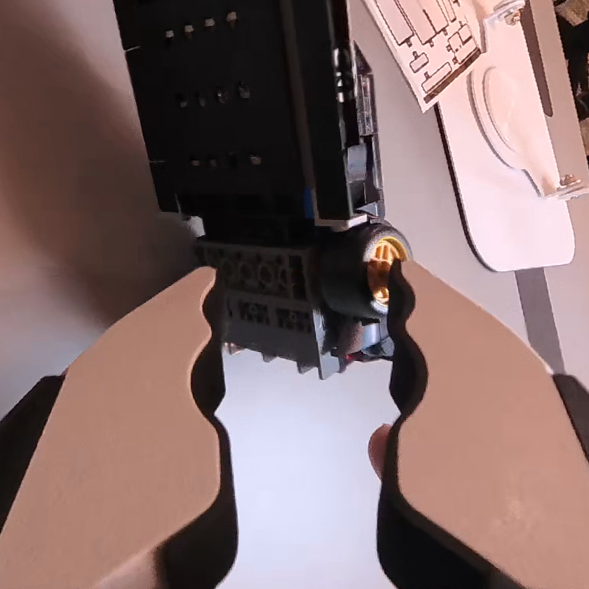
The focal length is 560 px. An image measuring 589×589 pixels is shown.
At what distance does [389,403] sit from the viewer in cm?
25.9

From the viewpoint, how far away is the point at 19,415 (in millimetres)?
86

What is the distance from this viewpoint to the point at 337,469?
0.749 feet

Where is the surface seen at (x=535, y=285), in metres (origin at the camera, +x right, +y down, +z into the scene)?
(0.172, -0.006, 0.396)

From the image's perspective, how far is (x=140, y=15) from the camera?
15.5cm

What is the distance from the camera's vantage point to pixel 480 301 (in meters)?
0.338

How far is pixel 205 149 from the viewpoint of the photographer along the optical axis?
0.157 metres

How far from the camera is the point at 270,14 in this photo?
131 millimetres

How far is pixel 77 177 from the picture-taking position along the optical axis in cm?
18.1

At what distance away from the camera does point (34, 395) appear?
0.296 feet
